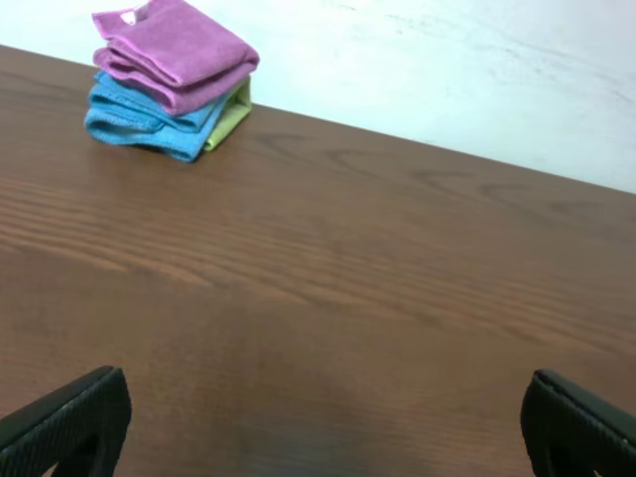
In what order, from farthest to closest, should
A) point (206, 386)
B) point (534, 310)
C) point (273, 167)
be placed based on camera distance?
1. point (273, 167)
2. point (534, 310)
3. point (206, 386)

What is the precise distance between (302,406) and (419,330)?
117 millimetres

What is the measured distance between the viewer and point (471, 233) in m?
0.461

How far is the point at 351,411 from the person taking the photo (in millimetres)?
267

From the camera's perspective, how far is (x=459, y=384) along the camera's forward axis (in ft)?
0.990

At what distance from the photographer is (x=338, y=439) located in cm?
25.1

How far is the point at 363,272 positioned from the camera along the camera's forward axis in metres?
0.372

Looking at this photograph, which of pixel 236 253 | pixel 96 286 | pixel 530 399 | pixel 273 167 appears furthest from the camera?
pixel 273 167

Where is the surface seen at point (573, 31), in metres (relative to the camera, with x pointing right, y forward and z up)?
(0.333, 0.554, 0.271)

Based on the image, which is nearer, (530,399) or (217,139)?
(530,399)

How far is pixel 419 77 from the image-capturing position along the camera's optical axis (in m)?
0.591

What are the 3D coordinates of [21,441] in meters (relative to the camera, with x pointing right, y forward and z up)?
(-0.044, 0.064, -0.030)

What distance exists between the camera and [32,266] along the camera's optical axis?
0.978 feet

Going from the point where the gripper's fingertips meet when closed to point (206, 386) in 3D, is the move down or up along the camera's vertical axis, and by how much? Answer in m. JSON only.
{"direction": "down", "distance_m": 0.055}

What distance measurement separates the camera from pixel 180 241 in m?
0.350

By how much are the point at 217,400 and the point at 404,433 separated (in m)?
0.116

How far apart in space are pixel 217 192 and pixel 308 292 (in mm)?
145

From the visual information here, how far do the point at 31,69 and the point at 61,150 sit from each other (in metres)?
0.199

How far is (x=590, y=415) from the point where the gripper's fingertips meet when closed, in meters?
0.052

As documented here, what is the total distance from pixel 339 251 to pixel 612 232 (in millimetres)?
390

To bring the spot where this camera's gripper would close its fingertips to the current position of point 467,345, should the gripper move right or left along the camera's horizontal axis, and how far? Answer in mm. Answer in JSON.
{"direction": "right", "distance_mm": 116}

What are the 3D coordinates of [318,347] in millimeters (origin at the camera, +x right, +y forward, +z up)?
(0, 299, -76)

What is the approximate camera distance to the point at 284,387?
0.269 m

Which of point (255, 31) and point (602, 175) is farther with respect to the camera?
point (602, 175)

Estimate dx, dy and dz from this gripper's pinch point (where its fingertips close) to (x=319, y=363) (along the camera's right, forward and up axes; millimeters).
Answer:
(1, 195, -50)

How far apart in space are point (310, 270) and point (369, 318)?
2.49 inches

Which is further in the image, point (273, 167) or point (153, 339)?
point (273, 167)
